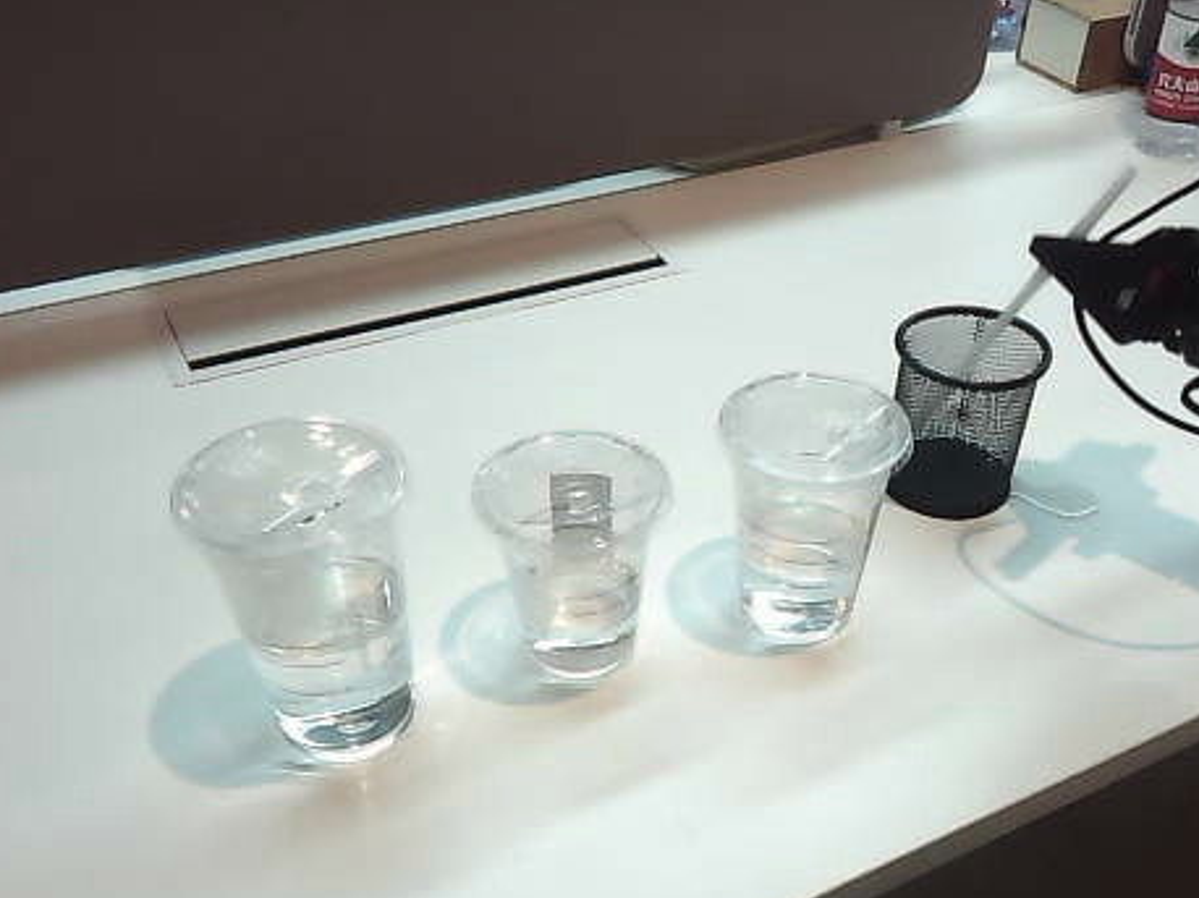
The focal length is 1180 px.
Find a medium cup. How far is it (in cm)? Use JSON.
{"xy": [289, 503], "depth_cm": 50.4}
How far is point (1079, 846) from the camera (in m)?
1.368
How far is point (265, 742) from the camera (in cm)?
59.1
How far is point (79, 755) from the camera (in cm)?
58.2
